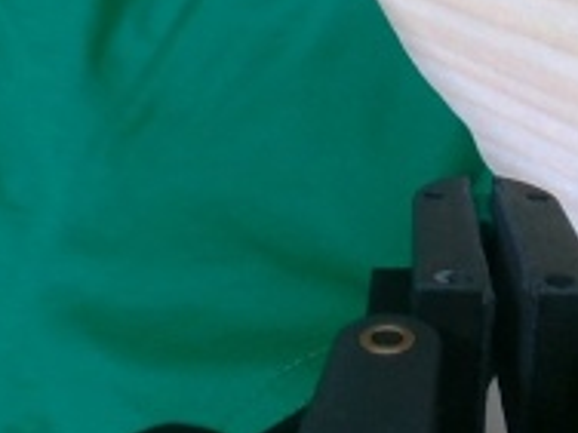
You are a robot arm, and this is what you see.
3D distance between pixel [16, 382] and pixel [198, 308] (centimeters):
3.6
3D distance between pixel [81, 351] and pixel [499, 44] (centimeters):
11.6
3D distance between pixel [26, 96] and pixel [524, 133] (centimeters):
11.5
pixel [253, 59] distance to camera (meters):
0.160
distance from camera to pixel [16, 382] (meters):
0.142
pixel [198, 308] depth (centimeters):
14.3
